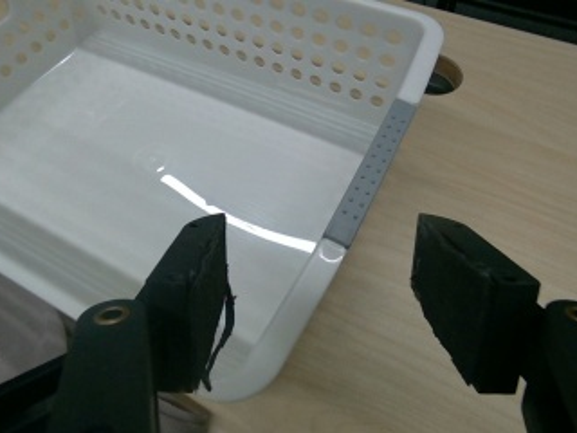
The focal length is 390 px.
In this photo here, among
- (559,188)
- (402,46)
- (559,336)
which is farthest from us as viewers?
(559,188)

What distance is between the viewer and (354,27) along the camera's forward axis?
0.23 meters

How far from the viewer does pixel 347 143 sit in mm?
269

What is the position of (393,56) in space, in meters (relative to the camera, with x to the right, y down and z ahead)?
(0.062, -0.094, 0.230)

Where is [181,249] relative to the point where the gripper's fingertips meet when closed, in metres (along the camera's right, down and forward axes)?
(-0.030, 0.000, -0.031)

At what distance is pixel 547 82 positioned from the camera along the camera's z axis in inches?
11.82

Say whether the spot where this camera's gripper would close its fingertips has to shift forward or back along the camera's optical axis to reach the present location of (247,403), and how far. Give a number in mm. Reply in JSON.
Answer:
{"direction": "forward", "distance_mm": 79}

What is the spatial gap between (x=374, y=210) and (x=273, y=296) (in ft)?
0.27

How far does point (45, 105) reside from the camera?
0.30 metres

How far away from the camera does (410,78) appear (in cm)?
18.5

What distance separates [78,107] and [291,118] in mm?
162

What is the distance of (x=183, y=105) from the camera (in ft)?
0.96

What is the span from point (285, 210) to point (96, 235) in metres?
0.12

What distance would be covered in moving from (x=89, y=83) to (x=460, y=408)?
33.3cm

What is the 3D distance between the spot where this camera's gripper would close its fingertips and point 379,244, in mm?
130

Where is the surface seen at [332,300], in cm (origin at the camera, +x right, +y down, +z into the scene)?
(2.4, 4.6, 21.6)

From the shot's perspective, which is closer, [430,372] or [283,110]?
[430,372]

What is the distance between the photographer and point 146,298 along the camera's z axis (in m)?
0.07

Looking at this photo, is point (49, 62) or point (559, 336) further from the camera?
point (49, 62)

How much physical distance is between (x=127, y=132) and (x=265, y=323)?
6.82 inches

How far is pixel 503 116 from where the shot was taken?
0.28 m

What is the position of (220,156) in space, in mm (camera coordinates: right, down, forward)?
(-46, -41, 268)

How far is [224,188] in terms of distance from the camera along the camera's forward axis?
255 millimetres

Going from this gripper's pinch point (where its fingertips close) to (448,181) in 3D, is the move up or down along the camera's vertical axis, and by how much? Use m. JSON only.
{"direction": "up", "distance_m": 0.029}

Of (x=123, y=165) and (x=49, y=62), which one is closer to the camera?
(x=123, y=165)

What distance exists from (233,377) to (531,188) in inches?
8.93

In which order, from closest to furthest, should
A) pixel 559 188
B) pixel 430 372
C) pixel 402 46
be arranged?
pixel 430 372
pixel 402 46
pixel 559 188
